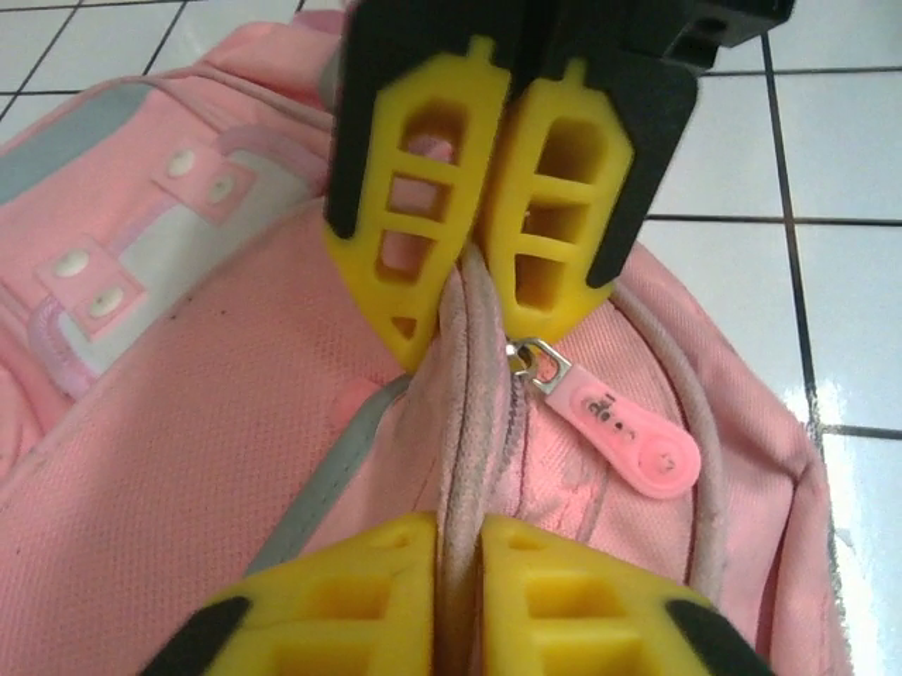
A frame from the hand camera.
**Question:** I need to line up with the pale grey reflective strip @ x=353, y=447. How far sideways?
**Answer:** The lateral offset of the pale grey reflective strip @ x=353, y=447 from the gripper fingertips is 23 mm to the left.

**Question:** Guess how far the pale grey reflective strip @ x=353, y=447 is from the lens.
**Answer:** The camera depth at the pale grey reflective strip @ x=353, y=447 is 124 mm.

